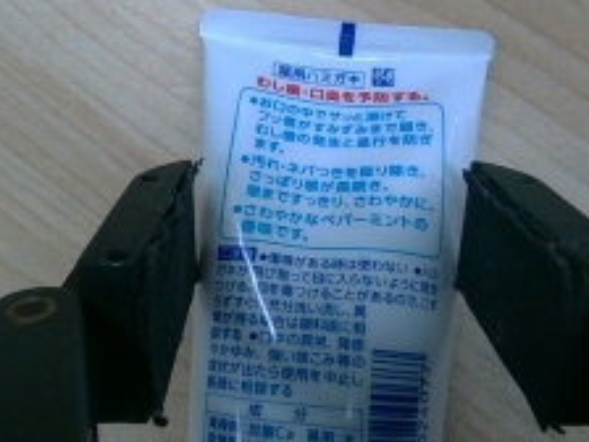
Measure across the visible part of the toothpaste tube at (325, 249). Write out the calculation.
Real size ≈ 4.3 cm
Opposite edges: (202, 246), (457, 254)
Apparent size = √((457 − 202)² + (254 − 246)²) = 255 px
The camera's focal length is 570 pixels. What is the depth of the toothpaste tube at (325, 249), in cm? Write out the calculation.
Depth = focal length × real size / apparent size = 570 × 4.3 / 255 = 9.6 cm
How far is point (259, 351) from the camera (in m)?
0.092
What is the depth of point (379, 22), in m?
0.127
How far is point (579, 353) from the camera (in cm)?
6.9
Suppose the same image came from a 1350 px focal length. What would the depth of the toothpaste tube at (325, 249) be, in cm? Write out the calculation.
Depth = focal length × real size / apparent size = 1350 × 4.3 / 255 = 22.8 cm
